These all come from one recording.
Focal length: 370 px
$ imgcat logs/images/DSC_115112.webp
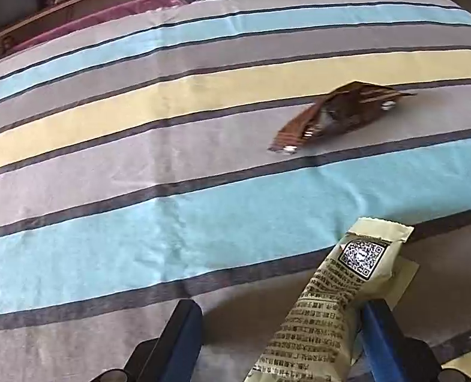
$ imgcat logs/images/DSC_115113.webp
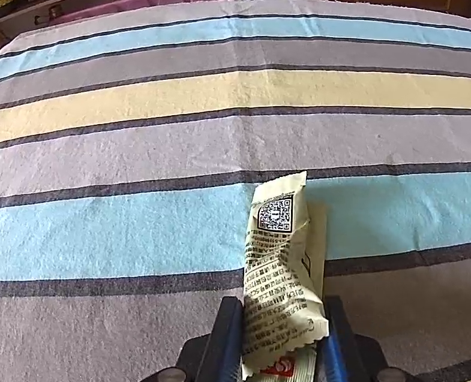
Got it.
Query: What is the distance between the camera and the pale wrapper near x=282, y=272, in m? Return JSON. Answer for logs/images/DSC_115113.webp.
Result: {"result_m": 0.117}
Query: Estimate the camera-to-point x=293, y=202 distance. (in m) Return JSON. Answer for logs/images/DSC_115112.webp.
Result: {"result_m": 0.156}
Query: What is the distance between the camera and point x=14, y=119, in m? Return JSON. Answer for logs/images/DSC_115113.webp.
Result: {"result_m": 0.224}
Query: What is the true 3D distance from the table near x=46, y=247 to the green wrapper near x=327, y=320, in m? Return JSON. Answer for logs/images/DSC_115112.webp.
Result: {"result_m": 0.127}
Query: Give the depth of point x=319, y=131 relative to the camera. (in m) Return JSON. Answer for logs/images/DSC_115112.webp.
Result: {"result_m": 0.165}
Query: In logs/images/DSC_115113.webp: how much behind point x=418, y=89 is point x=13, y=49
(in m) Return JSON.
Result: {"result_m": 0.089}
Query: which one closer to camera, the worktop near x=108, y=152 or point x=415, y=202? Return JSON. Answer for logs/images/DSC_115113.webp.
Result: {"result": "point x=415, y=202"}
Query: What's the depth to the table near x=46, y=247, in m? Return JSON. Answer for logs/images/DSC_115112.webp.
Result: {"result_m": 0.154}
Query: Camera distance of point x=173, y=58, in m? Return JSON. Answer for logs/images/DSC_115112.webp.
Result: {"result_m": 0.259}
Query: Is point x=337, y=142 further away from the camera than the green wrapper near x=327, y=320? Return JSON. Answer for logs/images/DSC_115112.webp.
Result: {"result": true}
